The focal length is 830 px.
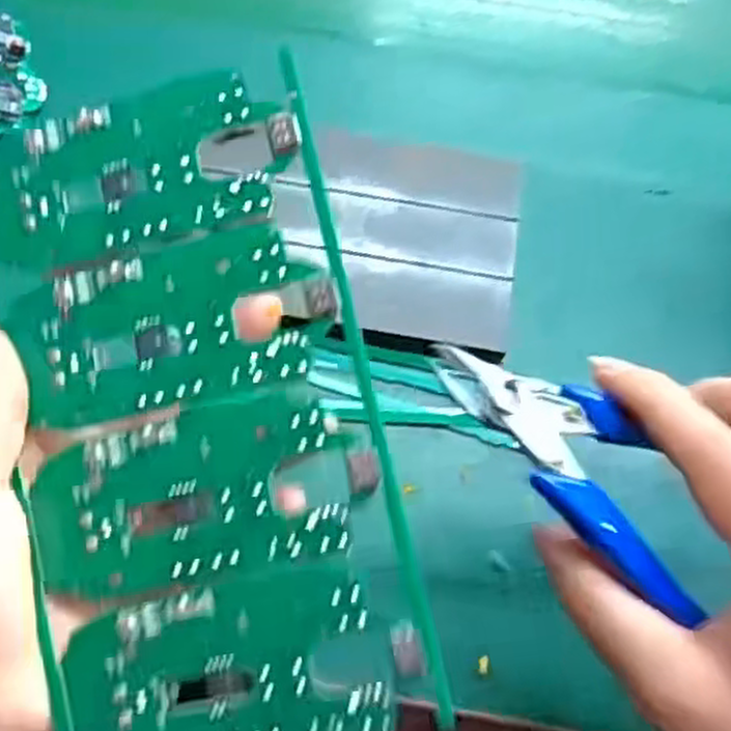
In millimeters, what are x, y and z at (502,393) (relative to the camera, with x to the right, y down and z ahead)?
(39, 8, 242)

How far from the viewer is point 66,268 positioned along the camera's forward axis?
0.775ft

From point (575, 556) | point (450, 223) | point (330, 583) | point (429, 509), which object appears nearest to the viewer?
point (330, 583)

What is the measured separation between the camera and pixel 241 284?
23.0cm

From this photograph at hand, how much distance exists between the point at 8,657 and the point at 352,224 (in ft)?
0.73

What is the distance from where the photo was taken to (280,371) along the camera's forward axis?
8.95 inches

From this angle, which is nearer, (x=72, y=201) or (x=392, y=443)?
(x=72, y=201)

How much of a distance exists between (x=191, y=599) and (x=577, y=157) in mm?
275

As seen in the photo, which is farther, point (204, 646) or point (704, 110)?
point (704, 110)

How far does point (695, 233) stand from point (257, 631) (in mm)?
272

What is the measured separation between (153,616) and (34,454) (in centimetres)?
5.8

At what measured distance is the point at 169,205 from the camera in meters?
0.23

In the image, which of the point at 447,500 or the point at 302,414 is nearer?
the point at 302,414

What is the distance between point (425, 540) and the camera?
33.4 centimetres

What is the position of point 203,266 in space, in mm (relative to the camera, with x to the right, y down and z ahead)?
(-46, -28, 232)

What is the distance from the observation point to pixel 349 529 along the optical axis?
222 mm

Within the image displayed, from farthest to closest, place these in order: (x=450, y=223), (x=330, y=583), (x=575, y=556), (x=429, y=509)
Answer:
(x=450, y=223), (x=429, y=509), (x=575, y=556), (x=330, y=583)

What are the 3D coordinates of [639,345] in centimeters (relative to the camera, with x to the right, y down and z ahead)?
(11.6, -0.8, 36.6)

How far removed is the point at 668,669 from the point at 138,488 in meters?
0.15

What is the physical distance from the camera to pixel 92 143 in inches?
9.46

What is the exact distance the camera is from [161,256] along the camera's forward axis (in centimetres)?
23.4

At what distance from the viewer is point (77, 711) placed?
22.3cm

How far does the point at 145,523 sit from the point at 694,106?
32.8 centimetres
